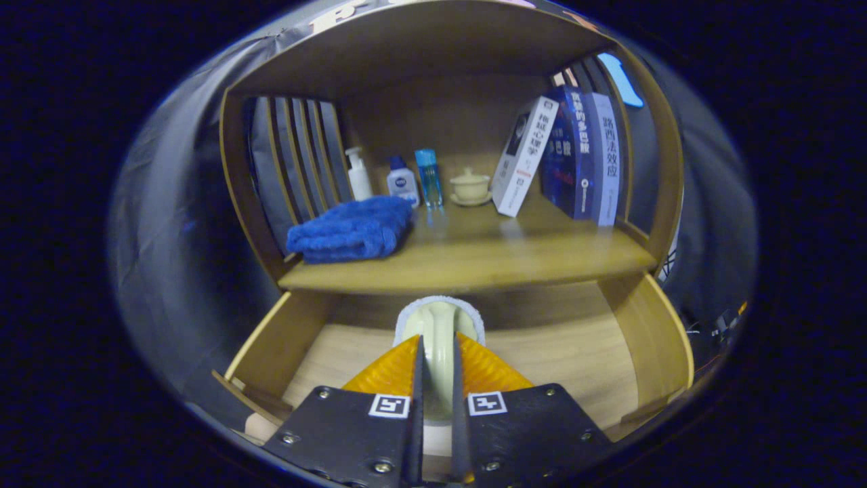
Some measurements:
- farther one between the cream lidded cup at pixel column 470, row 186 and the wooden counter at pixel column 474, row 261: cream lidded cup
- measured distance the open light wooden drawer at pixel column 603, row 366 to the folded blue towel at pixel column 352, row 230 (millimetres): 402
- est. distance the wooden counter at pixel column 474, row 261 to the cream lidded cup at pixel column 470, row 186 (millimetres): 210
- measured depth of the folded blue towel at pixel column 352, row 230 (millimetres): 278
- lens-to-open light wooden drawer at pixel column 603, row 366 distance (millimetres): 193
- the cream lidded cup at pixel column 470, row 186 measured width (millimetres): 74
